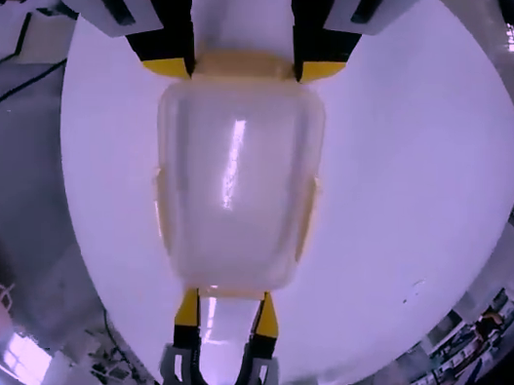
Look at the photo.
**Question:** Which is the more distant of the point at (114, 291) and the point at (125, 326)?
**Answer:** the point at (125, 326)

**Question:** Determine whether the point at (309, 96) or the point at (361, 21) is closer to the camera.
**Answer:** the point at (361, 21)

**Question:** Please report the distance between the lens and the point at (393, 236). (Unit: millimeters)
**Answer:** about 223 millimetres

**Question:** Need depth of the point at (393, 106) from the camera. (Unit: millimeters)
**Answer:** about 159 millimetres

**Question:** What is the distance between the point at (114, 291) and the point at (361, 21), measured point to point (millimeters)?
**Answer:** about 404 millimetres

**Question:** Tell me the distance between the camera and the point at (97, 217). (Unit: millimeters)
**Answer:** about 193 millimetres

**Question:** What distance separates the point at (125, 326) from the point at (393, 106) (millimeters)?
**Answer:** about 572 millimetres

